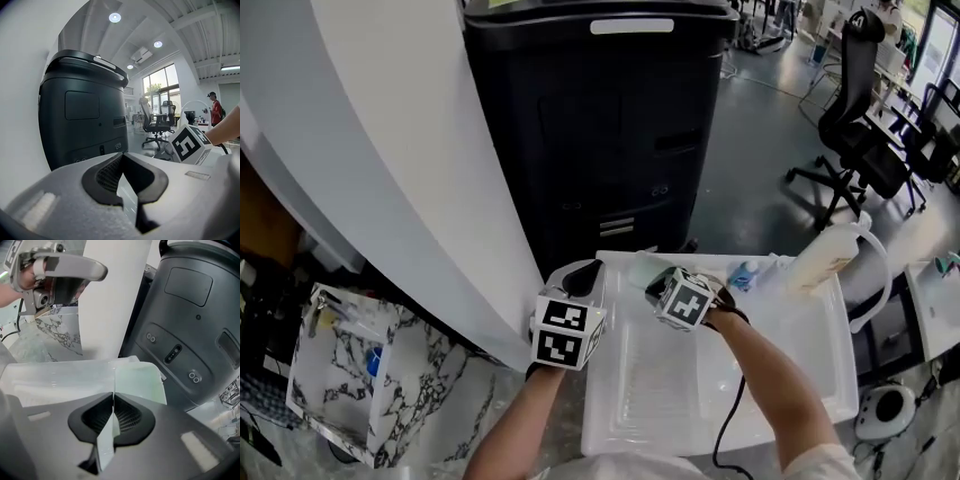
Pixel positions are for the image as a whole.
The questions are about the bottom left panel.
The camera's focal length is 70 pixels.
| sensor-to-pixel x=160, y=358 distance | 11.6 in |
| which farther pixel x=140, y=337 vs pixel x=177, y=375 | pixel x=140, y=337 |
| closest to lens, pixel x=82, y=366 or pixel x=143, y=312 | pixel x=82, y=366 |
